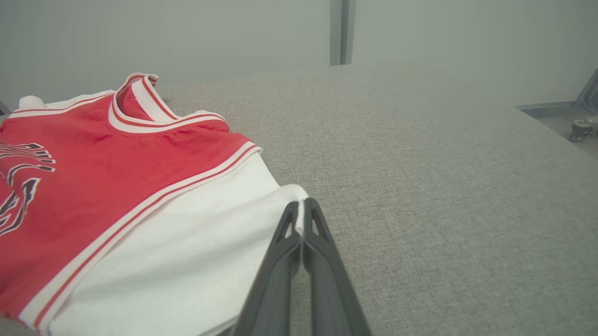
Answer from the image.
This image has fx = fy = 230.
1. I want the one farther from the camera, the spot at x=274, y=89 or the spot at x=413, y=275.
The spot at x=274, y=89
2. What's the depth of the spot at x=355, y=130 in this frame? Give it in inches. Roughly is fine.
Roughly 9 inches
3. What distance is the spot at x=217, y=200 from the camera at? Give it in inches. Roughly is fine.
Roughly 6 inches
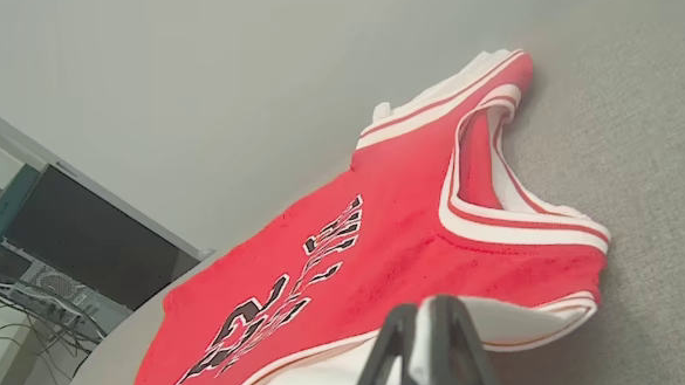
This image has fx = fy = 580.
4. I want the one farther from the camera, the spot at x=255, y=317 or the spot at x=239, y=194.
The spot at x=239, y=194
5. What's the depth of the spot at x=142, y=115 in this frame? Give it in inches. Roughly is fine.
Roughly 36 inches
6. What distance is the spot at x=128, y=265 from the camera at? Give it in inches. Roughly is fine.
Roughly 70 inches
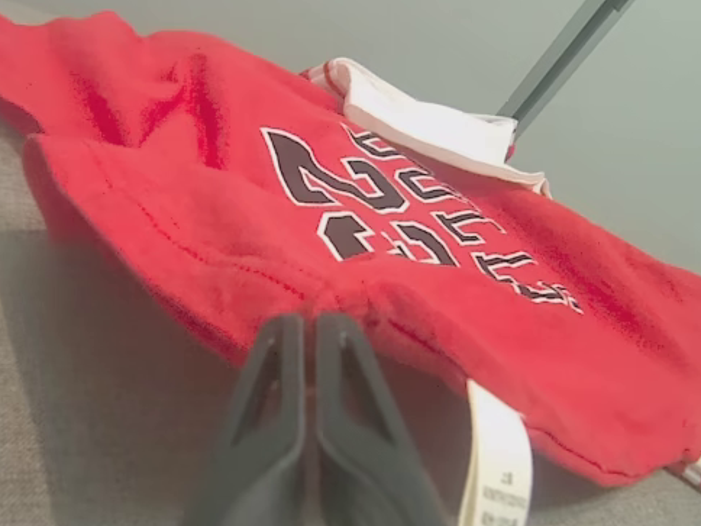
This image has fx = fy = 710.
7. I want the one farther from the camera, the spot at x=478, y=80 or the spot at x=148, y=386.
The spot at x=478, y=80
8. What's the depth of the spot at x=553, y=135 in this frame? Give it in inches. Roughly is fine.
Roughly 37 inches
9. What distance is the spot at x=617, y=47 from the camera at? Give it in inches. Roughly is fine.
Roughly 34 inches
